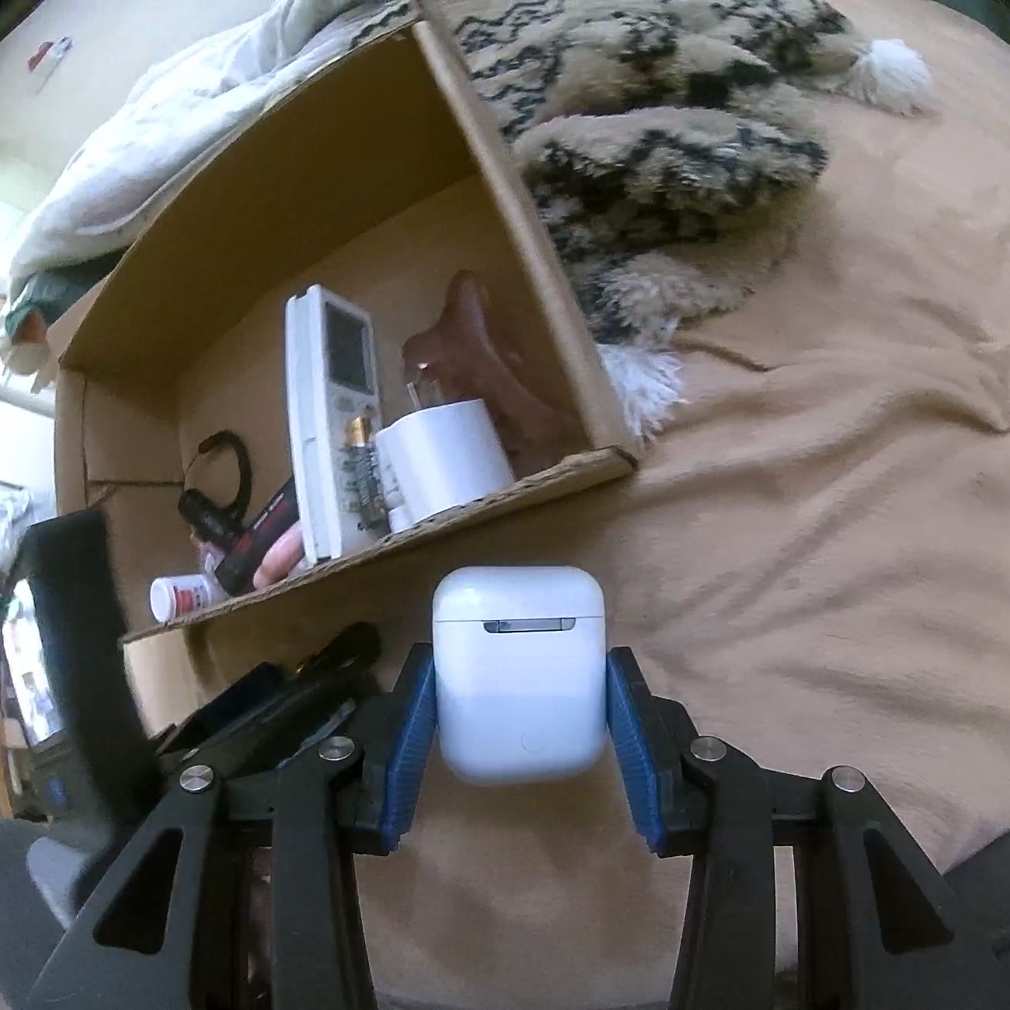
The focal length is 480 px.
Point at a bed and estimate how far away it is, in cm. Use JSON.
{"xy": [878, 482], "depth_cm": 13.4}
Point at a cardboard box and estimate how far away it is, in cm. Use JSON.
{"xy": [280, 179], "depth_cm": 15.0}
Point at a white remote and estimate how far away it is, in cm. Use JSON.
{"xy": [330, 405], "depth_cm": 17.4}
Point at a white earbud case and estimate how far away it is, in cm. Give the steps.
Pixel: (518, 669)
Opposite edges: (435, 675), (606, 673)
Span in pixels = √((606 - 435)² + (675 - 673)²) = 171 px
Actual span ≈ 3.9 cm
Distance from the camera = focal length × actual span / span in pixels = 480 × 3.9 / 171 = 10.9 cm
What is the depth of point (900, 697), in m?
0.119
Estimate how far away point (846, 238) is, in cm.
14.8
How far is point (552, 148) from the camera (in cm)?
14.6
